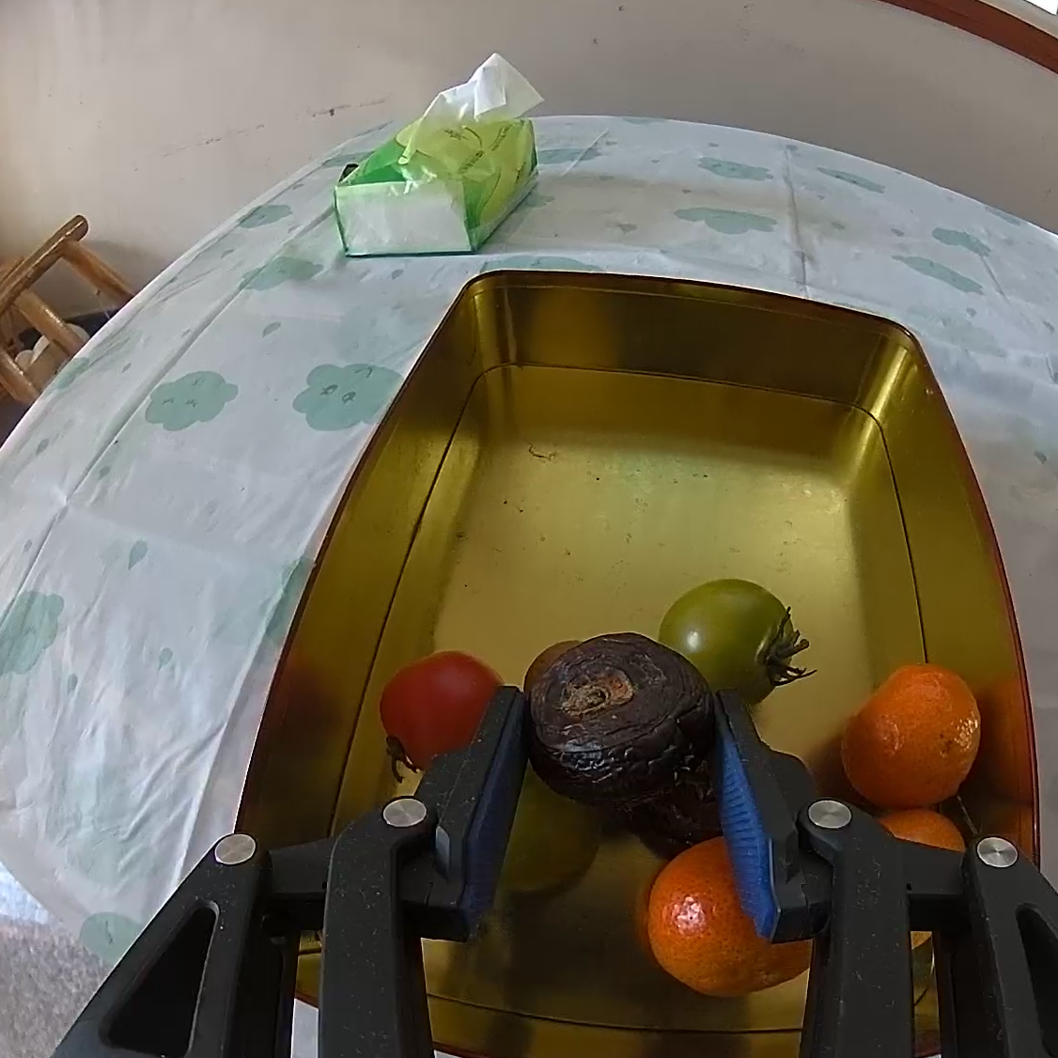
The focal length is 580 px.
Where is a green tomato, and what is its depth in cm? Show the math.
Location: (729, 627)
Edge pixels: (687, 591), (788, 682)
Size in pixels = √((788 - 687)² + (682 - 591)²) = 136 px
Actual size ≈ 3.5 cm
Depth = focal length × actual size / size in pixels = 580 × 3.5 / 136 = 14.9 cm
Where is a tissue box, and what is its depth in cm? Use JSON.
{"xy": [436, 190], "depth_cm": 27.0}
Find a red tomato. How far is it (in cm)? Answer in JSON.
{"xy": [436, 698], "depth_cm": 13.3}
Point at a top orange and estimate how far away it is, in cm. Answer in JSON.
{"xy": [911, 745], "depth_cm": 12.2}
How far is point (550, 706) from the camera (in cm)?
10.7
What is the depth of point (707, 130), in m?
0.473
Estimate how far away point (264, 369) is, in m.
0.245
